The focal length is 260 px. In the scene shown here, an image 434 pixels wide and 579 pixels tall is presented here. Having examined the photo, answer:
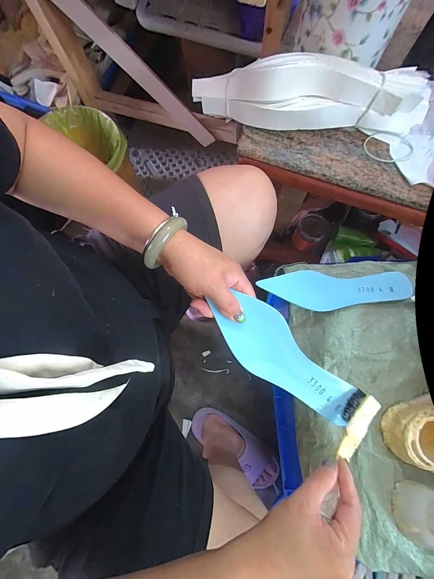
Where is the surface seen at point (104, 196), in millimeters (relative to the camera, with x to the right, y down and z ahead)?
(-124, -103, 282)

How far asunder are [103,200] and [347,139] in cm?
42.5

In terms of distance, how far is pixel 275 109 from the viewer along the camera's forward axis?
413mm

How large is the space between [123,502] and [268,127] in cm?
60.4

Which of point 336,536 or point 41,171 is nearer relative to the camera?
point 336,536

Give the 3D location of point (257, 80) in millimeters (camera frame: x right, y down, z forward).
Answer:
(63, -325, 399)

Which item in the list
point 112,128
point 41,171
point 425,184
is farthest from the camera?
point 112,128

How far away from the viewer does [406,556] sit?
0.34 metres

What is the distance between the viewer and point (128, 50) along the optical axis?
2.065 ft

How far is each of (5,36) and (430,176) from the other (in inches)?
55.69

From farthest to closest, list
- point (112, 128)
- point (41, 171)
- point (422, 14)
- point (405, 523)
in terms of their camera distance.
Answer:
point (112, 128)
point (422, 14)
point (405, 523)
point (41, 171)

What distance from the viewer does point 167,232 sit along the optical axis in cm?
28.1

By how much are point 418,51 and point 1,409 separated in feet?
2.42

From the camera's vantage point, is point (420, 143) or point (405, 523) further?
point (420, 143)

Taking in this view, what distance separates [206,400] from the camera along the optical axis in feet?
2.59

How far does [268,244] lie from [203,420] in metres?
0.57

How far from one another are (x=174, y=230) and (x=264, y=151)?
0.27 m

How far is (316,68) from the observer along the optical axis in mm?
385

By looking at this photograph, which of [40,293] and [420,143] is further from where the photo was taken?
[420,143]

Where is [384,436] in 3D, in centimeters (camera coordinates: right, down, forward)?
(25.6, 22.5, 38.9)

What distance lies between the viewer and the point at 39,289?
154 millimetres

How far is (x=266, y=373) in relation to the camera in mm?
315

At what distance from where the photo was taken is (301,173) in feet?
1.46
